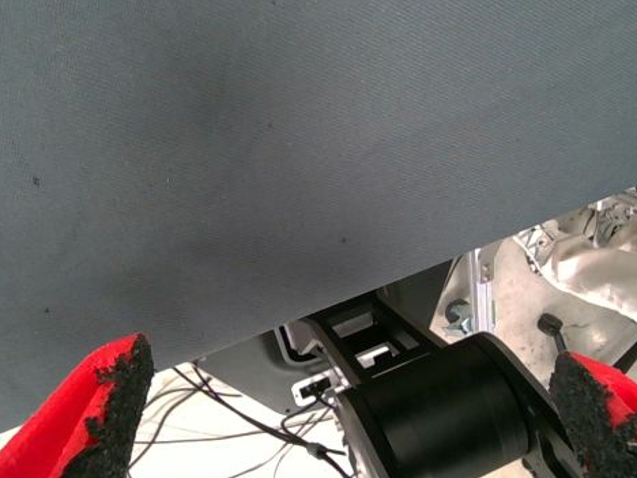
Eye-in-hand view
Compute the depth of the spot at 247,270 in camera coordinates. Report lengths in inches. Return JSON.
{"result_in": 7.7}
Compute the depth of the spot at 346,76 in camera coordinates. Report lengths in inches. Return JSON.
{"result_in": 7.0}
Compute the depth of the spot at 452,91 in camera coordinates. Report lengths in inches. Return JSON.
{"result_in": 7.6}
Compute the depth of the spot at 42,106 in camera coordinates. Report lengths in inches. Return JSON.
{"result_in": 6.0}
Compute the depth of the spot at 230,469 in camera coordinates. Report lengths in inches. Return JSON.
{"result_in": 55.8}
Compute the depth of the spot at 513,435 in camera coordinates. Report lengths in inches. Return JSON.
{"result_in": 18.9}
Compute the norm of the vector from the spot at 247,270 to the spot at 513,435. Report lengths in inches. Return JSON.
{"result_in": 15.2}
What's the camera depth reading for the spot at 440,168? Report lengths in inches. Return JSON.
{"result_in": 8.1}
